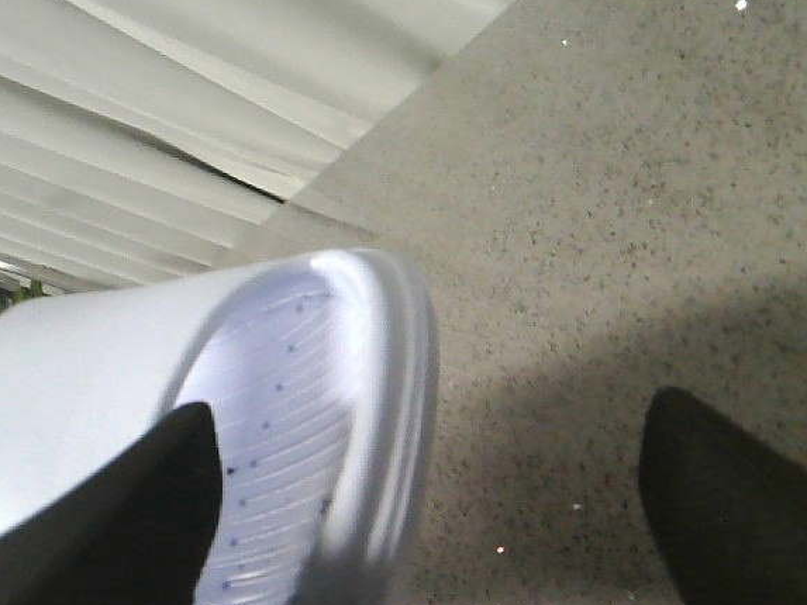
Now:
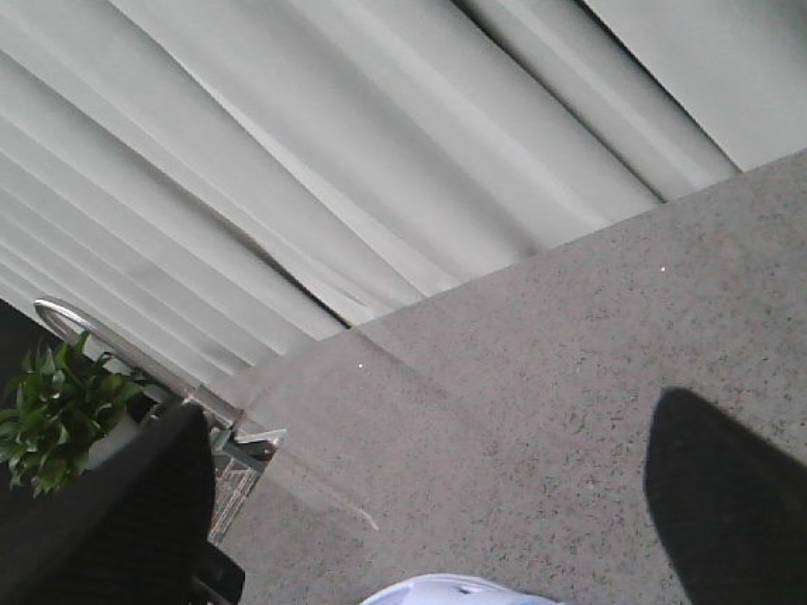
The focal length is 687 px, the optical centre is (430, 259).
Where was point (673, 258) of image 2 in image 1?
[574, 24]
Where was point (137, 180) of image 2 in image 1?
out of view
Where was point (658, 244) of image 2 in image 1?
[557, 13]
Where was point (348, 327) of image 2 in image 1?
[282, 202]
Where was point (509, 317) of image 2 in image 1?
[423, 147]
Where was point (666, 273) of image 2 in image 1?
[569, 46]
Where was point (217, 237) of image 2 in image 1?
[107, 142]
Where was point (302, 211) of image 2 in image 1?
[175, 88]
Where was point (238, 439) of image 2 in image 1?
hidden
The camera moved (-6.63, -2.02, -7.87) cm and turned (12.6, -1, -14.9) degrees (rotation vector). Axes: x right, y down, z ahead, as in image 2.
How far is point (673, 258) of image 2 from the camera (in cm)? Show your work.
Match in image 1: (574, 24)
Lens distortion: small
Corrected for the turn = (574, 24) rotated by (-12.6, 1, 14.9) degrees = (615, 225)
Shift in x = 615 - 673 = -58 px
Pixels from centre = 615 - 430 = 185 px
Depth = (focal length * move right - pixels from centre * move ahead) / shift = (687 * (-6.63) - 185 * (-7.87)) / (-58) = (-4554.81 - (-1455.95)) / (-58) = -3098.86 / (-58) = 53.4 cm
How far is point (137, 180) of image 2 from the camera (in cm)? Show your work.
Match in image 1: out of view, so can't triangulate
Depth by eye: about 99.9 cm
